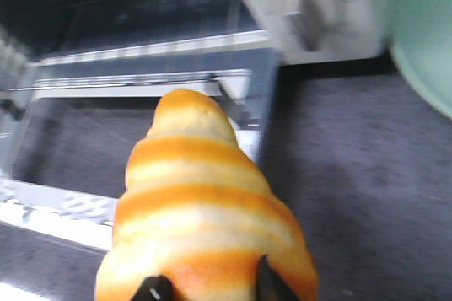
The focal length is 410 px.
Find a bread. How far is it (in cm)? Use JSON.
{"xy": [200, 214], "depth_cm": 10.9}
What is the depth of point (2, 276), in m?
0.39
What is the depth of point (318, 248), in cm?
26.1
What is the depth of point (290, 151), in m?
0.30
